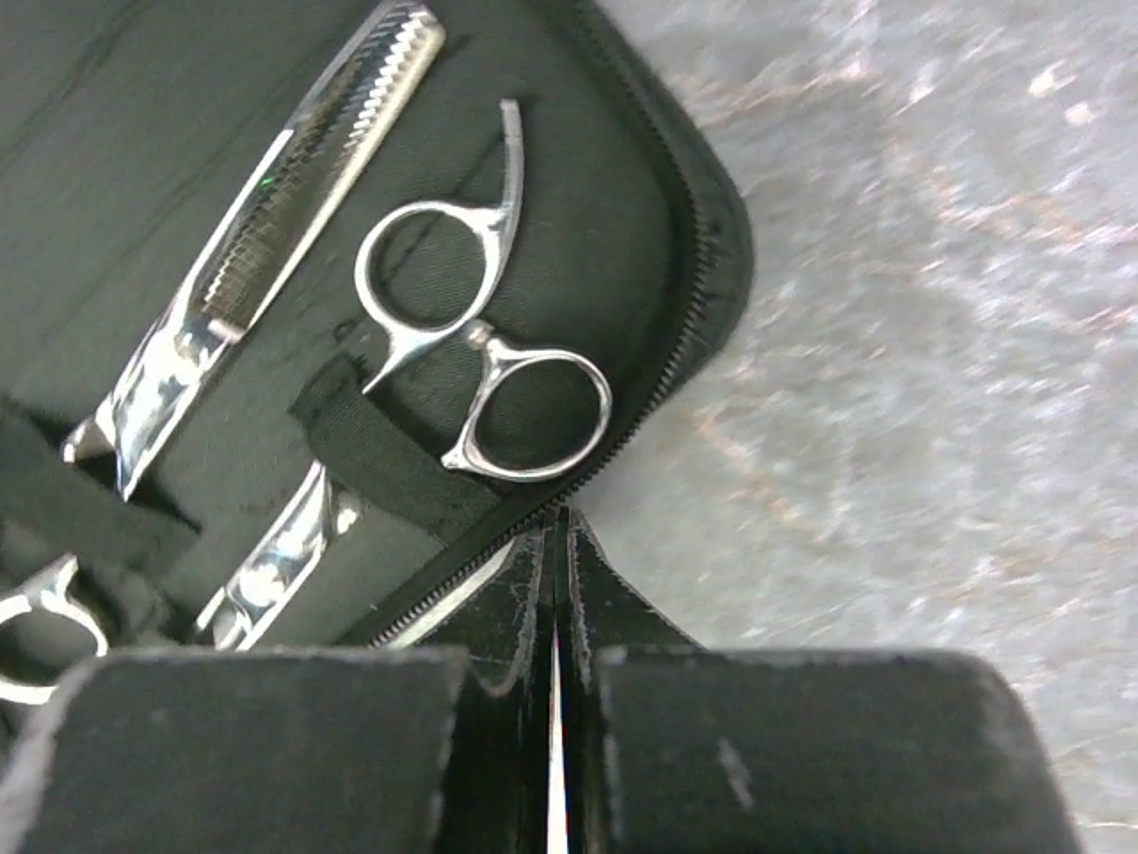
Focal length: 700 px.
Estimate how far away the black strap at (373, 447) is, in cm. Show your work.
Actual size ≈ 4.4 cm
Endpoints: (307, 387), (463, 529)
Apparent size = √((463 − 307)² + (529 − 387)²) = 211 px
Depth = focal length × actual size / apparent size = 700 × 4.4 / 211 = 14.6 cm
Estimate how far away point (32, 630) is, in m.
0.146
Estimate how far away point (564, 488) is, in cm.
14.9
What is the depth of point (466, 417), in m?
0.142
